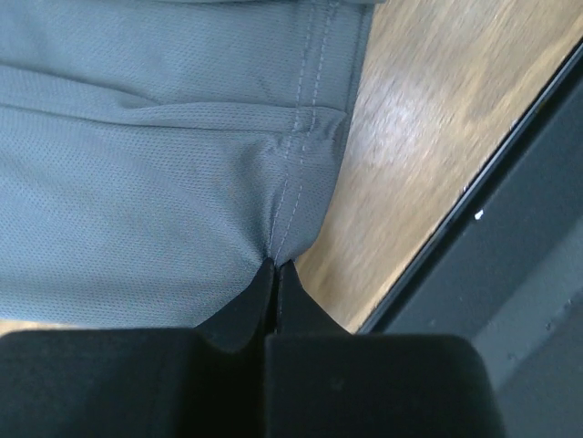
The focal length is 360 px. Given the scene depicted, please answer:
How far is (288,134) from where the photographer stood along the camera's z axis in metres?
0.140

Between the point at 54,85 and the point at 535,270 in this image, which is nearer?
the point at 54,85

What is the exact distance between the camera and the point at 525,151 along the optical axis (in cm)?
14.6

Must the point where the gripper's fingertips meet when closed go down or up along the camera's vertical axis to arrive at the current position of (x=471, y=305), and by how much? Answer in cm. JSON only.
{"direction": "down", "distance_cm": 1.8}

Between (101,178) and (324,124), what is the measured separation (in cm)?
9.1

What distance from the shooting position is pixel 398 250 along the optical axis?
6.09 inches

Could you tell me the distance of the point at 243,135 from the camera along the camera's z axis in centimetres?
13.9

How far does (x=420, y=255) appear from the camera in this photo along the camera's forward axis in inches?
6.14

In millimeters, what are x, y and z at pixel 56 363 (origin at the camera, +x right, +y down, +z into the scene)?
(-21, 13, 32)

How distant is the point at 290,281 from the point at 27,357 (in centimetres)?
8.8

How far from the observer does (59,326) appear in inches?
6.12

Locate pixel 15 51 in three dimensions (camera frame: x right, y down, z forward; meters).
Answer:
(-0.102, -0.063, 0.130)

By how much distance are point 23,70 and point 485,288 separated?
20.7cm

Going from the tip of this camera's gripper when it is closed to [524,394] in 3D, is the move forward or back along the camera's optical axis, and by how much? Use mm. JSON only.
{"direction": "forward", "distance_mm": 23}

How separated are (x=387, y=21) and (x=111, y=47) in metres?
0.104

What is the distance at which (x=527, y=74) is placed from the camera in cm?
14.0

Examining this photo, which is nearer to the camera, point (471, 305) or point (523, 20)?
point (523, 20)

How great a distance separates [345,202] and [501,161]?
0.067 meters

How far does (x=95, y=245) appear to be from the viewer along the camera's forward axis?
0.481ft

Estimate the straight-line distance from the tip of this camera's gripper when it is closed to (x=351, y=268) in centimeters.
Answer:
3.2

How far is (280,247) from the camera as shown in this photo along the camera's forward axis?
146 millimetres

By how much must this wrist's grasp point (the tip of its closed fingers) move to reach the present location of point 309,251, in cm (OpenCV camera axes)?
(1.3, -0.7, 0.4)

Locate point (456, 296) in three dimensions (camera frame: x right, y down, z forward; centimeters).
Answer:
(7.3, 3.3, 16.0)

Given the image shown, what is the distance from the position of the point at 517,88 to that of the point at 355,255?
0.093 meters
